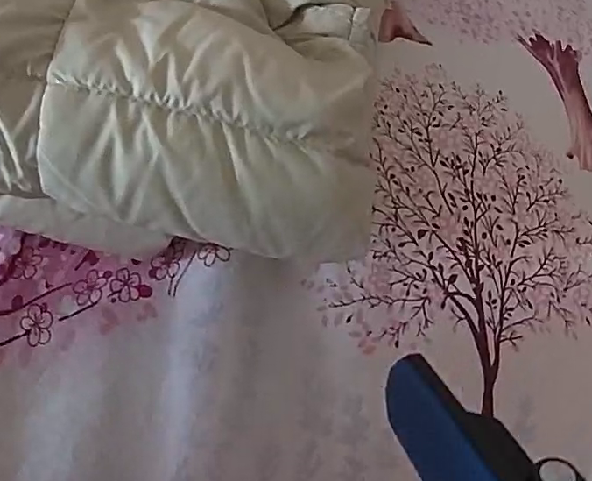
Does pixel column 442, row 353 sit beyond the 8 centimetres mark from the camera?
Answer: yes
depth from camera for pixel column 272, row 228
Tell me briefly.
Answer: Pixel column 272, row 228 is at a depth of 13.0 centimetres.
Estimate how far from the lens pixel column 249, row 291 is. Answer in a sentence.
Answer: The image puts pixel column 249, row 291 at a depth of 16.7 centimetres.
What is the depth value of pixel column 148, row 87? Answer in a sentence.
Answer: Looking through the camera, pixel column 148, row 87 is about 11.5 centimetres away.
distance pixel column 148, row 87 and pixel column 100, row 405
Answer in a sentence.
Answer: The real-world distance between pixel column 148, row 87 and pixel column 100, row 405 is approximately 9.2 centimetres.
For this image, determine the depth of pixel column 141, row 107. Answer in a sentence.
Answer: Pixel column 141, row 107 appears at a camera distance of 11.4 centimetres.
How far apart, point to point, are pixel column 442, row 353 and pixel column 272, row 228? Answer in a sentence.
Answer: From pixel column 442, row 353 to pixel column 272, row 228 it is 7.3 centimetres.
